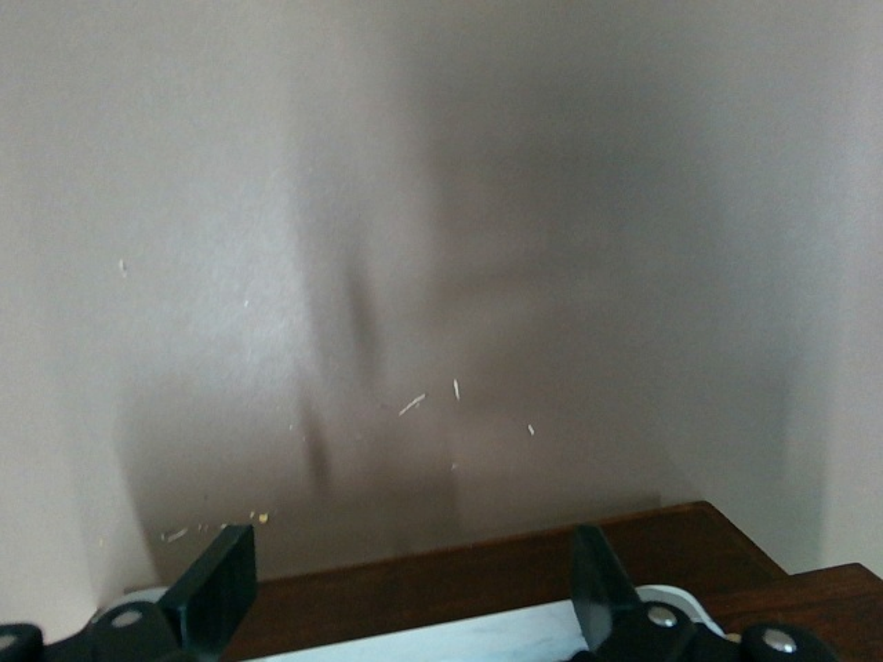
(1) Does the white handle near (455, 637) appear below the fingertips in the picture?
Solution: yes
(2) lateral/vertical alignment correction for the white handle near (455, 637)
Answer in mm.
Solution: 14 mm right, 68 mm down
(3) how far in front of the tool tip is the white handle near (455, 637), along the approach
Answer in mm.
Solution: 51 mm
